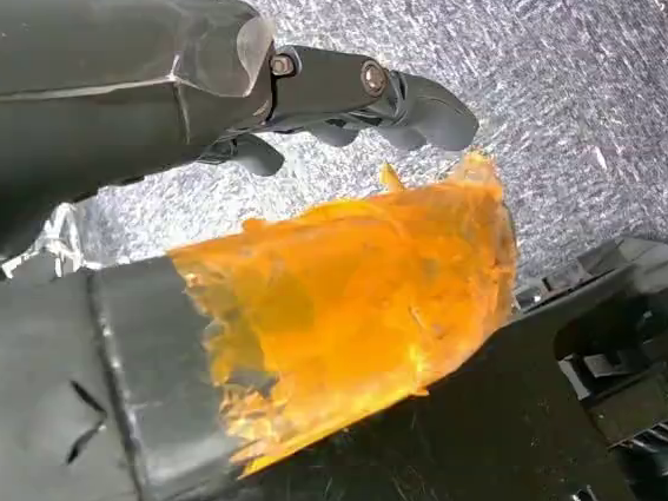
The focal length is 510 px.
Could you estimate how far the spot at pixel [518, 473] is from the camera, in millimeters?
138 millimeters
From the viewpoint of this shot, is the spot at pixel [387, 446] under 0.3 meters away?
Yep
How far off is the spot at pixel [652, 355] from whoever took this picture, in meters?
0.171 meters
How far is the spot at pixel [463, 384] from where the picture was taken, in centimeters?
14.2 centimeters
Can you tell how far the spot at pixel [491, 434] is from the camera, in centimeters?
14.0 centimeters
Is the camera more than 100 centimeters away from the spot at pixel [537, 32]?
Nope
